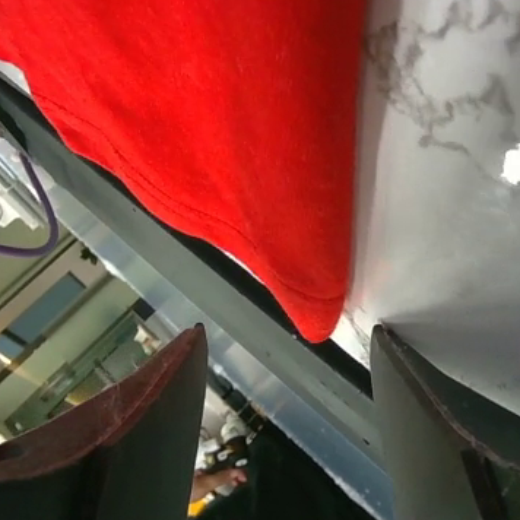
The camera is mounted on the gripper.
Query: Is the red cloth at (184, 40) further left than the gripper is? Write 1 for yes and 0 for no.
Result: 1
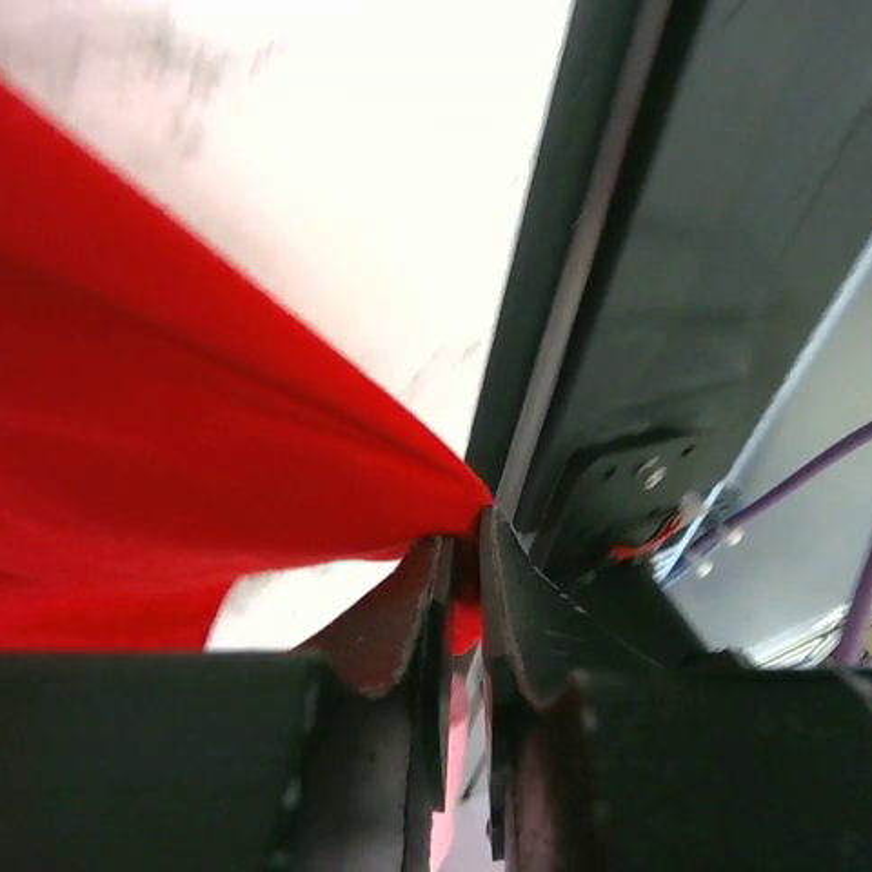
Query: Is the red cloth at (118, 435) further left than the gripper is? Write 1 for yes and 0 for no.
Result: 1
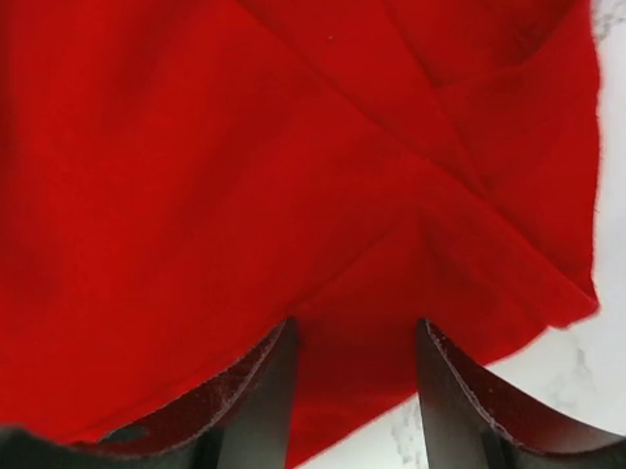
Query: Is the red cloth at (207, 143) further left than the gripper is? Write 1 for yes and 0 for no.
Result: 1
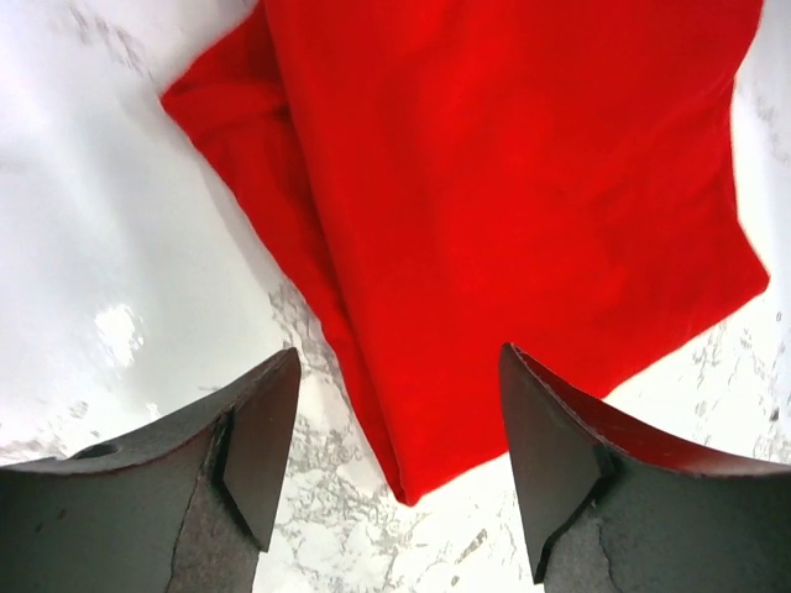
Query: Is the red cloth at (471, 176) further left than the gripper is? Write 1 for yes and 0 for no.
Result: 0
